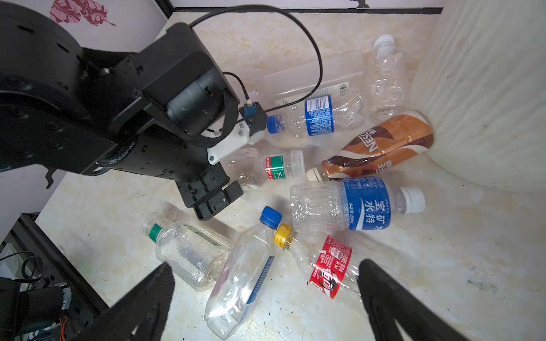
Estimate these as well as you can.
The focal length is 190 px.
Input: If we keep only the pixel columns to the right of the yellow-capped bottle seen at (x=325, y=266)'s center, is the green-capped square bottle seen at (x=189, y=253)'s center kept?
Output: No.
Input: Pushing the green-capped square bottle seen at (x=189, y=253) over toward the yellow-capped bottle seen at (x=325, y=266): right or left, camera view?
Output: Right.
